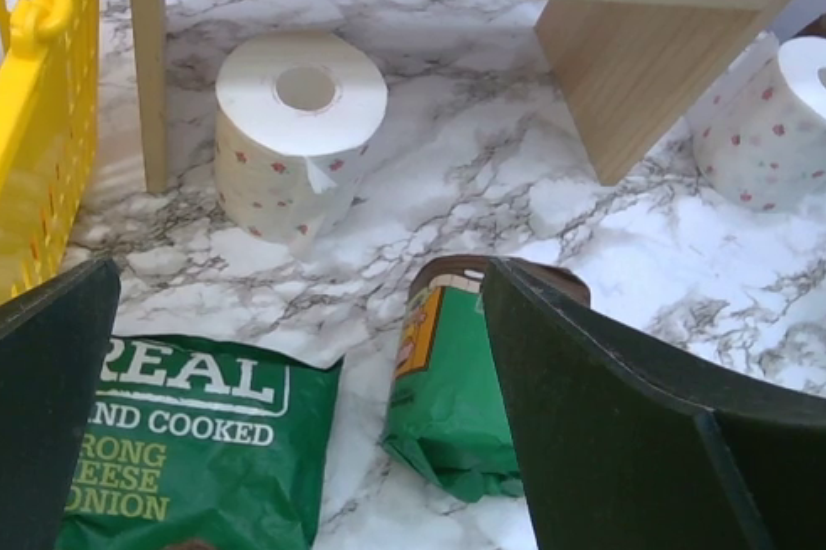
Prompt: If the dark green package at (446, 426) were pushed toward the right edge of the photo, would it get horizontally farther from the roll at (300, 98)?
Response: yes

Prompt: Suppose a light puff of air blows the roll slightly toward the camera's left. Do the roll and the dark green package end up closer together or further apart?
Response: further apart

